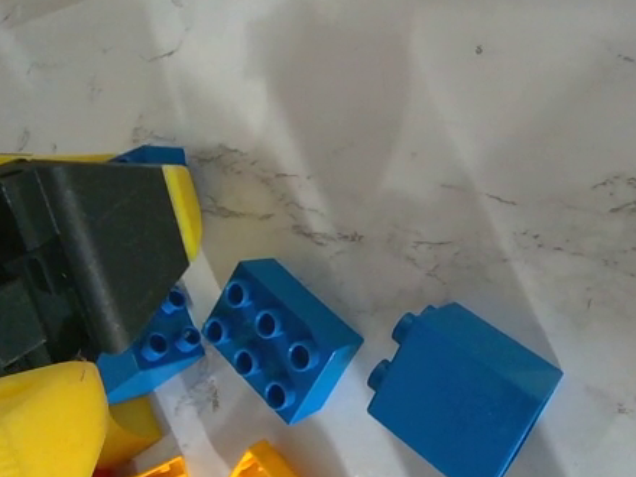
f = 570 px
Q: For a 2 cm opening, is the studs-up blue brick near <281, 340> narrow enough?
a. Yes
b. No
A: b
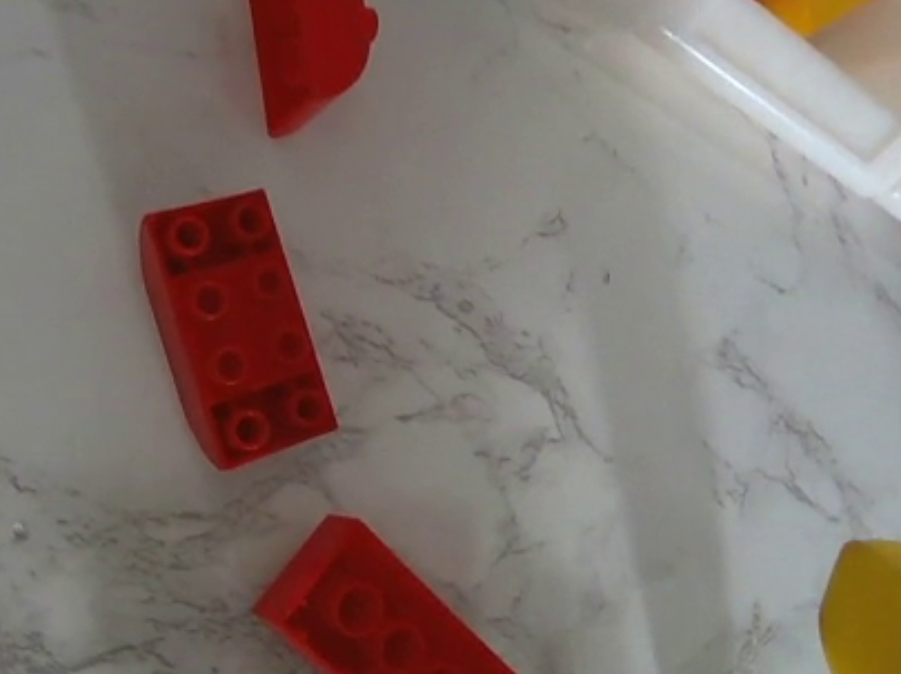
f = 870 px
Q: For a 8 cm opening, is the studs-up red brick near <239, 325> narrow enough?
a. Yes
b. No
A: a
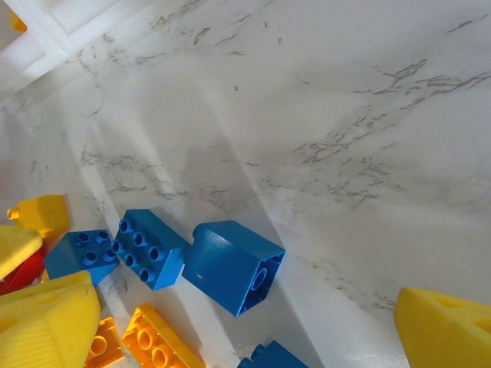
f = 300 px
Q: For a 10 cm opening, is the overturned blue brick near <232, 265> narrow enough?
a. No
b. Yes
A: b
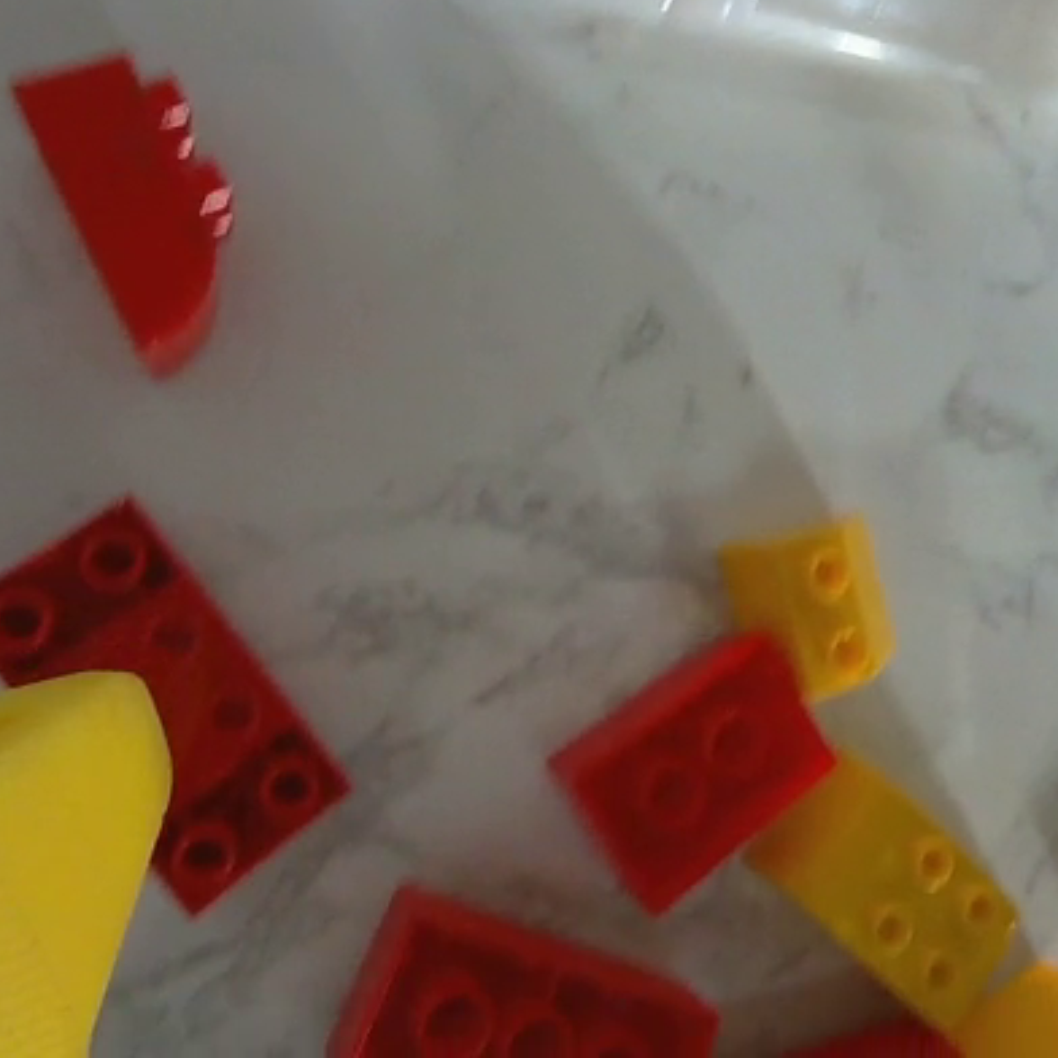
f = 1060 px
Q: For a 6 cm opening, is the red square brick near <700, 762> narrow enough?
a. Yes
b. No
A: a
